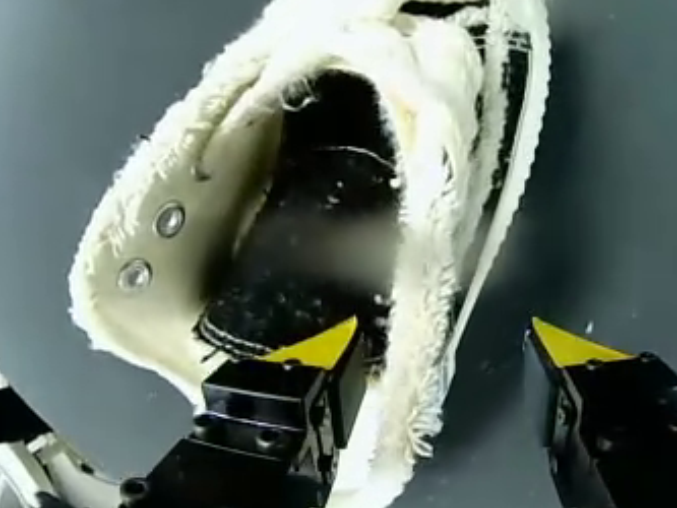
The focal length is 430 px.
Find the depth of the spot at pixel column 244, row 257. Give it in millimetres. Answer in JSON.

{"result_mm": 113}

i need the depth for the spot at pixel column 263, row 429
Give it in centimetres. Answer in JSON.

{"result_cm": 7.5}

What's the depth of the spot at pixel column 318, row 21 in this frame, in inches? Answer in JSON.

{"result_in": 3.3}

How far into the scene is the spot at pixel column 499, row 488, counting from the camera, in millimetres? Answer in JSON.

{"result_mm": 183}

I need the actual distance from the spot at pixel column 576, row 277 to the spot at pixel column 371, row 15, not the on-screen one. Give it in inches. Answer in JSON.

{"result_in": 5.2}

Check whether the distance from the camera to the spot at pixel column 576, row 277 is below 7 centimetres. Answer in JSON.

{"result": false}

